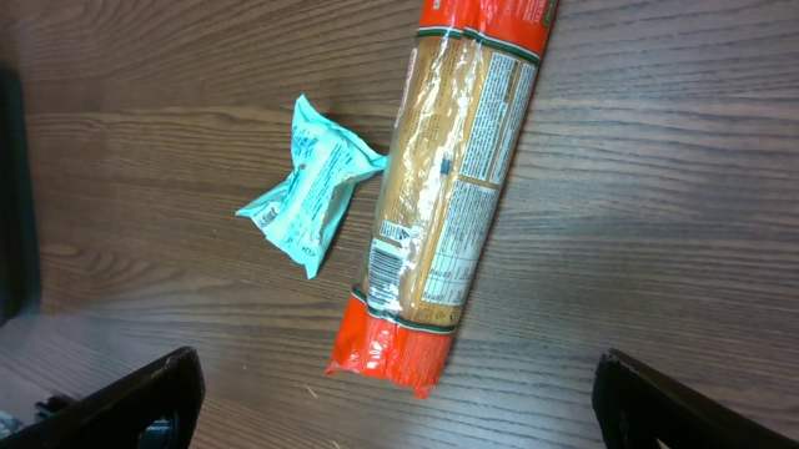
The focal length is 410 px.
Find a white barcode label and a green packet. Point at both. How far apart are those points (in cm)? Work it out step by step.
White barcode label: pixel (387, 261), depth: about 26.2 cm
Green packet: pixel (297, 211), depth: about 31.1 cm
Offset in the image plane: about 7.8 cm
Depth offset = 31.1 - 26.2 = 4.9 cm
Distance = sqrt(offset in the image plane^2 + depth offset^2) = sqrt(7.8^2 + 4.9^2) = 9.2 cm
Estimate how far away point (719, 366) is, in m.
0.232
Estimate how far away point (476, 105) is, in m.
0.239
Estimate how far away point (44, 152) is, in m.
0.511
